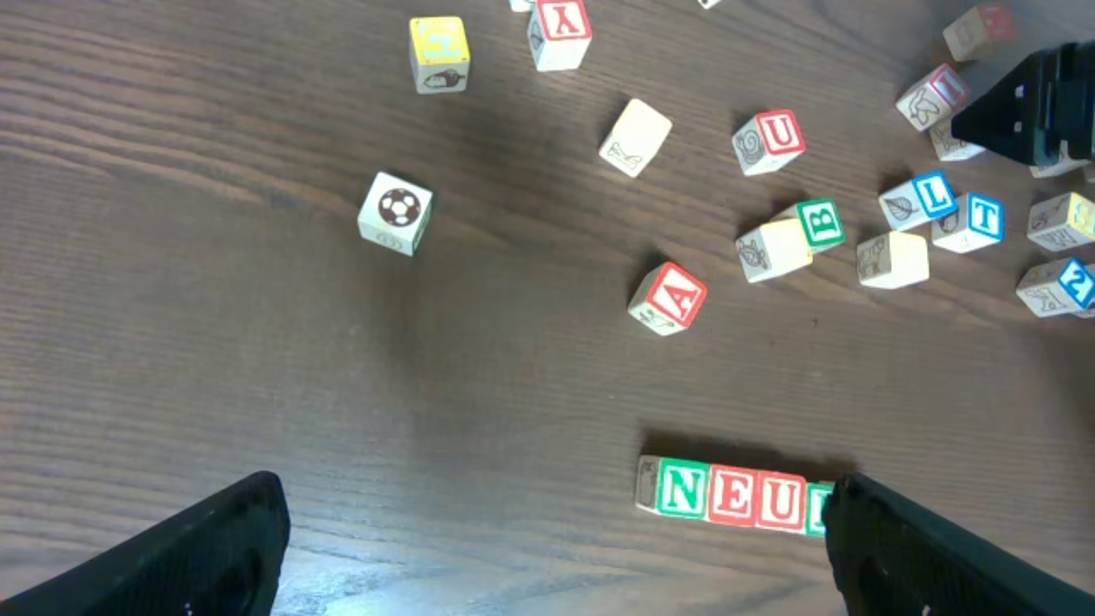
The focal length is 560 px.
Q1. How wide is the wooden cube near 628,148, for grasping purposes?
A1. roughly 1.2 inches

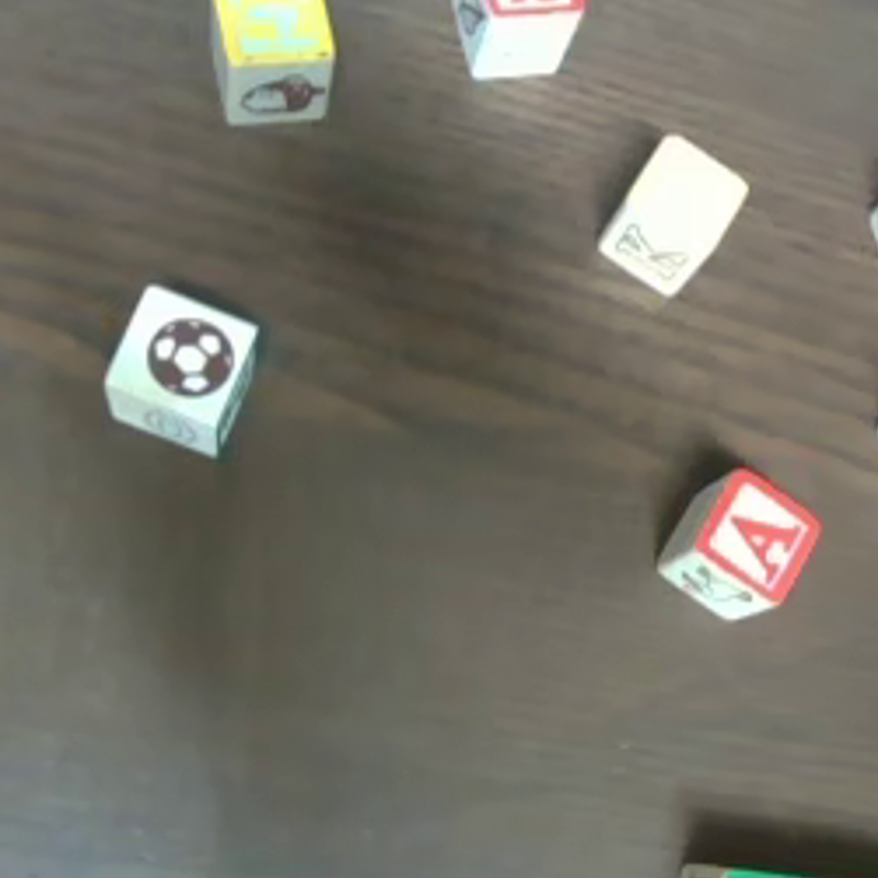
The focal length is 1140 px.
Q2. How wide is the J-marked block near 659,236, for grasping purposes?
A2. roughly 1.1 inches

